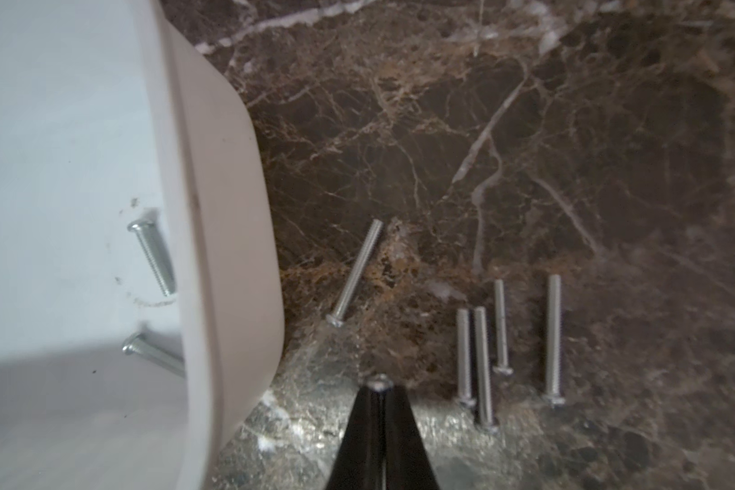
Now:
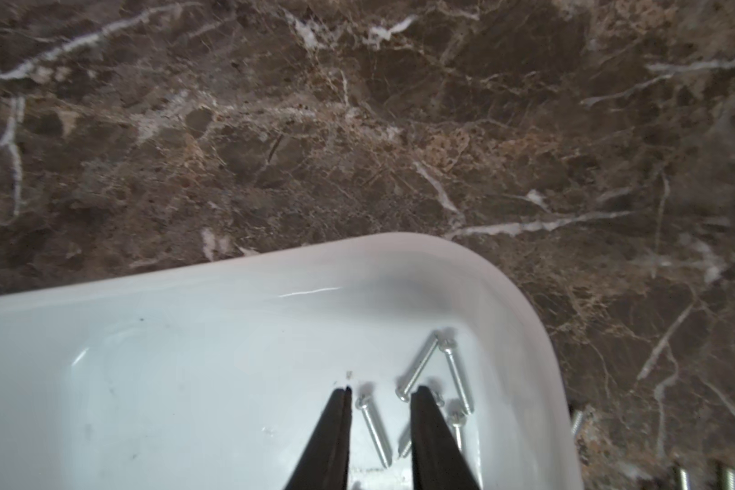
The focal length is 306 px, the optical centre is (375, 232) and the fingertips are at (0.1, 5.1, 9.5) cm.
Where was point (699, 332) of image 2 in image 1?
[530, 117]
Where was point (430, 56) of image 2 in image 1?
out of view
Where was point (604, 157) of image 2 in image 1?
out of view
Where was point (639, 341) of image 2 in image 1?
[455, 136]
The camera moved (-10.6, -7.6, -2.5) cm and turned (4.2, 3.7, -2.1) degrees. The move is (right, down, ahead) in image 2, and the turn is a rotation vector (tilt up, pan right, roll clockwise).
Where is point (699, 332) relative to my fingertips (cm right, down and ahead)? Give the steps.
In image 1: (530, 117)
Lens distortion: small
With the camera's turn undone = (530, 117) rotated by (-4.2, -3.7, 2.1) degrees = (506, 150)
Parallax in x = 506 - 699 = -193 px
Pixels from centre = 506 - 375 = 131 px
Depth = (focal length * move right - pixels from centre * move ahead) / parallax = (306 * (-10.6) - 131 * (-2.5)) / (-193) = (-3243.6 - (-327.5)) / (-193) = -2916.1 / (-193) = 15.1 cm
Right of the camera ~ 16.1 cm
Down from the camera ~ 4.6 cm
Offset = (right, down, depth) - fingertips = (16.1, 4.6, 15.1) - (0.1, 5.1, 9.5) = (16.0, -0.5, 5.6) cm
Would the fingertips close on that exact spot? no
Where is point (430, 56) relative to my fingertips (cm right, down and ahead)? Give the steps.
In image 1: out of view, so can't triangulate
Estimated depth ~ 17.1 cm
Right of the camera ~ 3.1 cm
Down from the camera ~ -9.2 cm
Offset = (right, down, depth) - fingertips = (3.1, -9.2, 17.1) - (0.1, 5.1, 9.5) = (3.0, -14.3, 7.6) cm
Would the fingertips close on that exact spot? no
